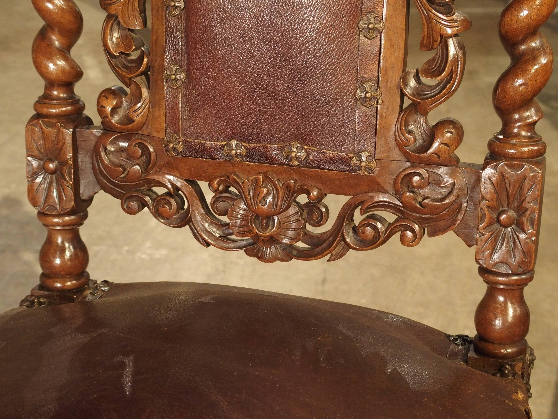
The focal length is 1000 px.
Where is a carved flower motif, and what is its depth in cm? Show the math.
Pixel: (509, 217)
Edge pixels: (504, 272), (512, 162)
Span in pixels = sqrt((512 - 504)**2 + (272 - 162)**2) = 110 px
True span ~ 8.9 cm
Depth = focal length * true span / span in pixels = 1000 * 8.9 / 110 = 80.9 cm
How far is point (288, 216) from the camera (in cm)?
86.8
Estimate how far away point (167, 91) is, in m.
0.883
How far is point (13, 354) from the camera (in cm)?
81.8
